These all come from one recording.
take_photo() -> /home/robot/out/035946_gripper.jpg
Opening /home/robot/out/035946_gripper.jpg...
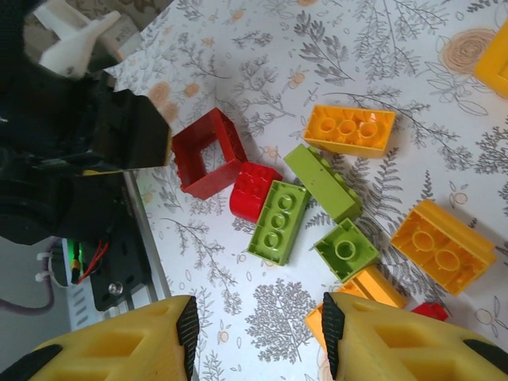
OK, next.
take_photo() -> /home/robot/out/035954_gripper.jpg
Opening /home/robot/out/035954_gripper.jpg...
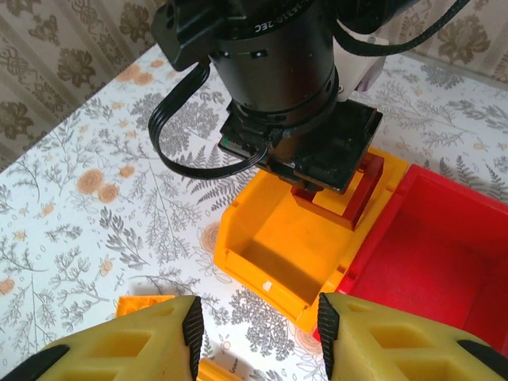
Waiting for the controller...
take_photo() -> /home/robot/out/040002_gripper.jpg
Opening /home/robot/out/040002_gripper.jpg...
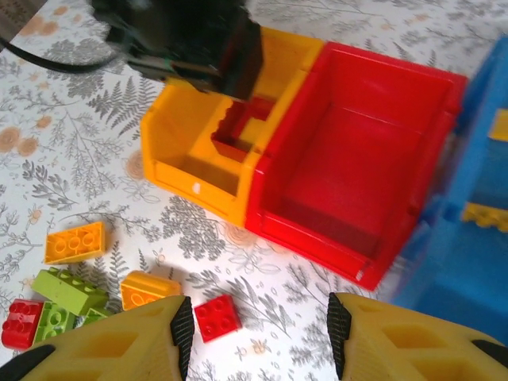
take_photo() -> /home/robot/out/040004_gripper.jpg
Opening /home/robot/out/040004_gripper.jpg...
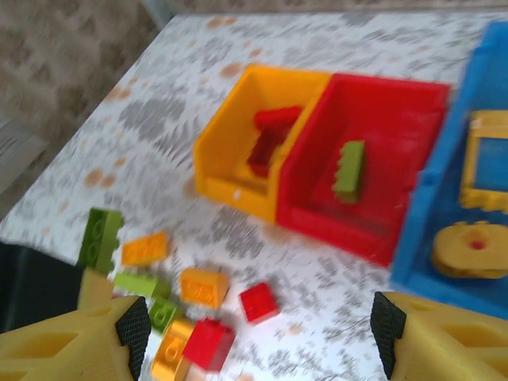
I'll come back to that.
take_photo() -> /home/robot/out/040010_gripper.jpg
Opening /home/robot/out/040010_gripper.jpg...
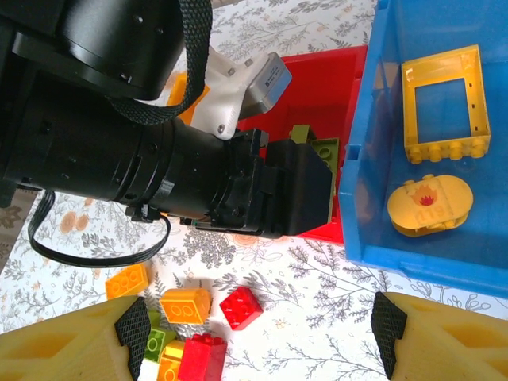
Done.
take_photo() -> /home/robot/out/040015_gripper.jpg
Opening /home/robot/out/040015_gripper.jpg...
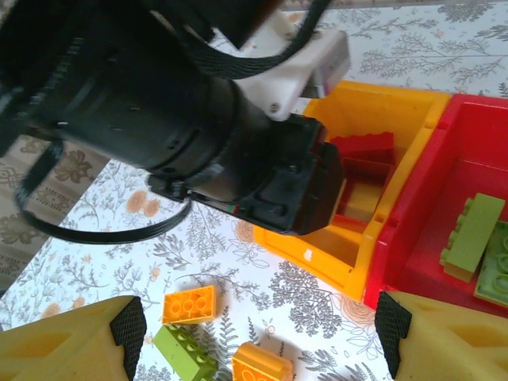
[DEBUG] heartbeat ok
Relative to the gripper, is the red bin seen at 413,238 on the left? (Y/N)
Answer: N
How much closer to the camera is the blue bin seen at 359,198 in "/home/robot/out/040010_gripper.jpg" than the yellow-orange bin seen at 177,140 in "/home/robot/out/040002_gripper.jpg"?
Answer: 11.0 centimeters
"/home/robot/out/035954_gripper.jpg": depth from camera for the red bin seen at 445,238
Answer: approximately 32.4 centimeters
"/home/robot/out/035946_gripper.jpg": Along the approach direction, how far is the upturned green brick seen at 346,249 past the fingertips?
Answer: approximately 10.7 centimeters
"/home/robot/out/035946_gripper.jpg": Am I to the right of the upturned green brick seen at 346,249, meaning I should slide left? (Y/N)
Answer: N
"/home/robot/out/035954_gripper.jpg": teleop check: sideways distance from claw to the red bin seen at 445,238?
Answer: 20.0 centimeters right
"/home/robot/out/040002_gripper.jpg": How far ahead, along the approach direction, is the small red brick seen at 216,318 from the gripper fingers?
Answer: approximately 12.5 centimeters
